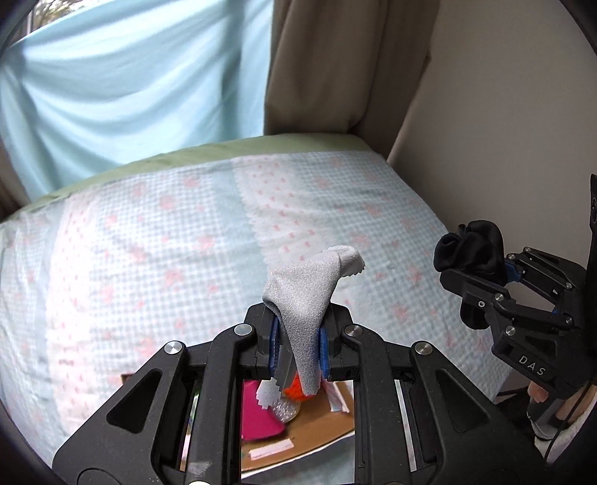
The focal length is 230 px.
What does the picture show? It shows a bedroom scene with a patterned bed cover, curtains and two grippers, each holding a piece of fabric.
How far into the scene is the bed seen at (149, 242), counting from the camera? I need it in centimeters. 44.8 centimetres
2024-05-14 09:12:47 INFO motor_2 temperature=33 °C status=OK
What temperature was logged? 33 °C
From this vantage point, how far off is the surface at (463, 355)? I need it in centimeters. 37.8 centimetres
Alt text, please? A gripper holds up a small piece of cloth in front of a bed, with a second gripper at the right.
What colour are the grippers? The grippers are mostly black.
